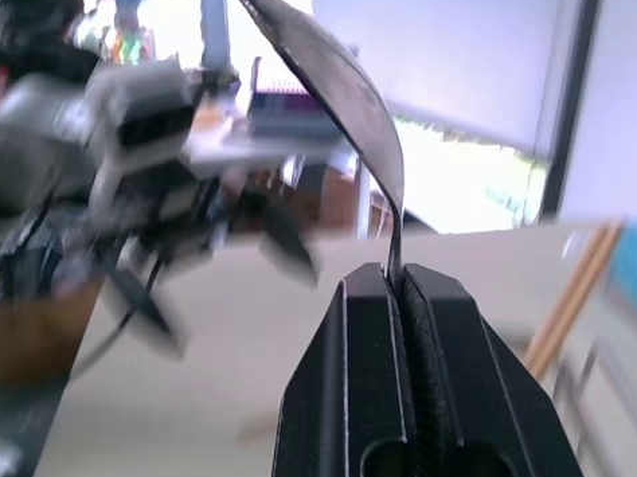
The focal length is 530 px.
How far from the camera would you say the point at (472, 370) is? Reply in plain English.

The camera is 6.5 cm from the point at (472, 370).

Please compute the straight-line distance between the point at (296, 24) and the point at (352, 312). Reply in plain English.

About 5.5 cm.

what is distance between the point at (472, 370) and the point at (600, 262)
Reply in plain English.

It's about 29.5 cm.

